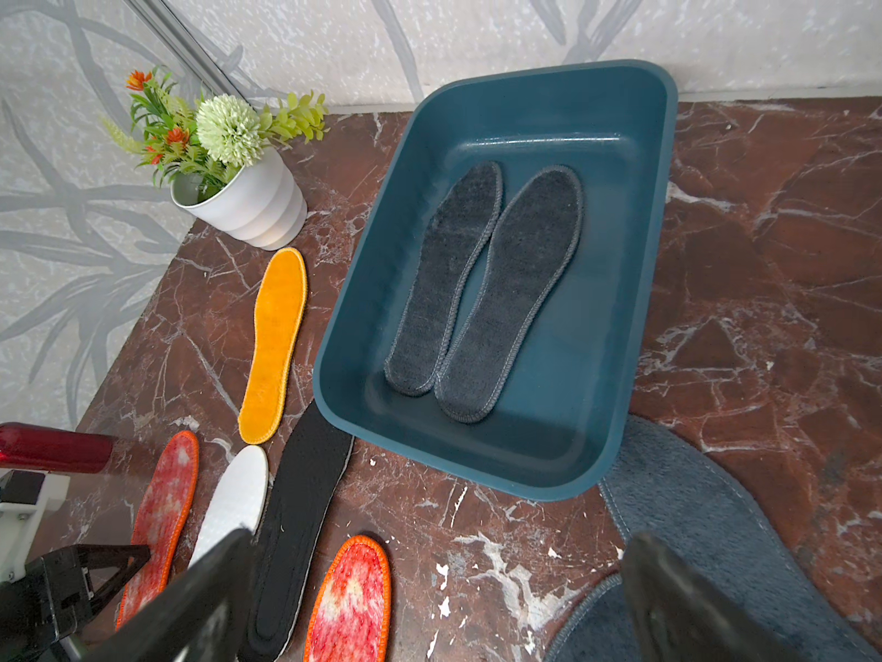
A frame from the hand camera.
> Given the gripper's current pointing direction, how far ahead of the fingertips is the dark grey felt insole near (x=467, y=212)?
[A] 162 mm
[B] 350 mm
[B]
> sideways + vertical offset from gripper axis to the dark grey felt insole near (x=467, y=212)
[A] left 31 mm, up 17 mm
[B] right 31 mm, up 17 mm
[B]
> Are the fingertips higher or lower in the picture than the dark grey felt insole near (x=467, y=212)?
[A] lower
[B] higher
[A]
